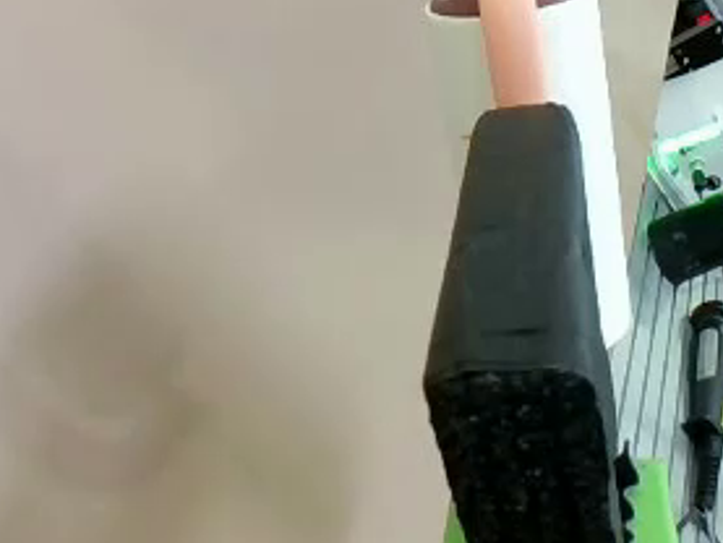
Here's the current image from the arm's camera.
So how far away from us is the spot at <186, 325> in this picture?
[A] 14.4cm
[B] 29.9cm
[B]

Let me know how far beyond the spot at <244, 113> the spot at <416, 126> sits along the viewing direction.
[A] 8.8cm
[B] 4.1cm
[A]

Estimate the distance that separates the spot at <244, 113> and the spot at <622, 124>.
[A] 38.9cm
[B] 228.9cm
[C] 126.7cm
[D] 70.2cm
[A]

If I'm looking through this camera, how far away is the spot at <492, 460>?
[A] 6.0cm
[B] 10.0cm
[B]

